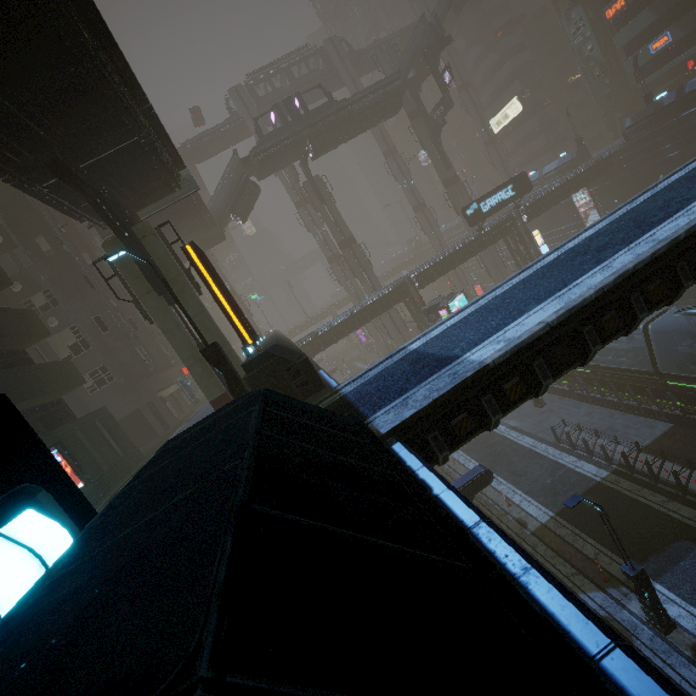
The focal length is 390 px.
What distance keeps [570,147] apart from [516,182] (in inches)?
1414

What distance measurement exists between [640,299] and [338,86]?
67.0 meters

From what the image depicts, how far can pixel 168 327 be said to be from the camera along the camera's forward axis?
1713cm

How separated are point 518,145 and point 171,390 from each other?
69.9 metres

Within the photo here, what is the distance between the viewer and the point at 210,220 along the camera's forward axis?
38.9 m

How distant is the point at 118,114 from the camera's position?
13166mm

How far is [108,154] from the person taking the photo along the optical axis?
1479 centimetres

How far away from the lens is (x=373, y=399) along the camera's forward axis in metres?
8.49

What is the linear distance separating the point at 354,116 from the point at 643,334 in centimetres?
3529

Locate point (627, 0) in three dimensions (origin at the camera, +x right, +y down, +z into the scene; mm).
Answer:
(29636, -36744, 41630)

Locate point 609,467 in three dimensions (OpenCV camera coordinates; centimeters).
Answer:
(1315, 601, 1933)

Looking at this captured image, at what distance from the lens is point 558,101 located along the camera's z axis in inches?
2440

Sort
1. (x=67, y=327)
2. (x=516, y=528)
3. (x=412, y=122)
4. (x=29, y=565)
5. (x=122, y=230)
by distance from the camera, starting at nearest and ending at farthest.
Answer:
(x=29, y=565) → (x=122, y=230) → (x=516, y=528) → (x=67, y=327) → (x=412, y=122)

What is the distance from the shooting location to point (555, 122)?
6256cm

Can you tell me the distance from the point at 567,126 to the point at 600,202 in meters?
24.8

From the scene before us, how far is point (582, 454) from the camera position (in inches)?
831

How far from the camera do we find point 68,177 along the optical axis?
13387 mm

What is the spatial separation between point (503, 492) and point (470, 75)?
7559 cm

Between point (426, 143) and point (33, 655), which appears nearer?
point (33, 655)

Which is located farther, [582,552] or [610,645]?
[582,552]

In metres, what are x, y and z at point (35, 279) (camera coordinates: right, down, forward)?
(-20.42, -4.41, 25.72)

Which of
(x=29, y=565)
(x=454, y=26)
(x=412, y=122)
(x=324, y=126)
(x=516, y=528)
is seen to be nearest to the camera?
(x=29, y=565)

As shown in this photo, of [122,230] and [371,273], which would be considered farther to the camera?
[371,273]
